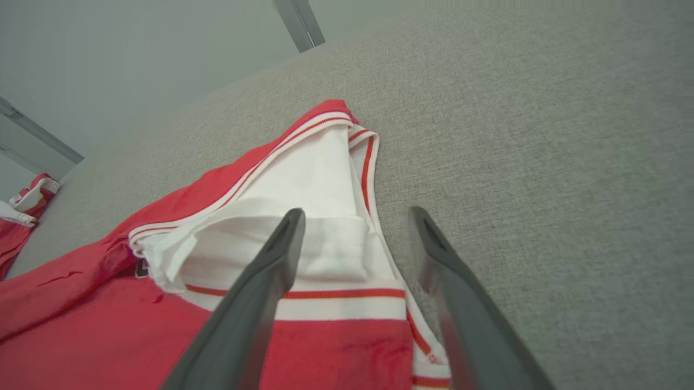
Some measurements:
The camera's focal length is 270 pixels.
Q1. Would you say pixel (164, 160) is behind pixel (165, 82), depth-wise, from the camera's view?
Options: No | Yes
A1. No

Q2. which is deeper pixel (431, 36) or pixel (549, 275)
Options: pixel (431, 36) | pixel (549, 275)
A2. pixel (431, 36)

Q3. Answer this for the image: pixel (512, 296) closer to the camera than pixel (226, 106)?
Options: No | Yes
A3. Yes

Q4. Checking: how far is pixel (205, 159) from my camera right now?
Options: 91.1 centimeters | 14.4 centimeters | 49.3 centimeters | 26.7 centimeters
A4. 26.7 centimeters

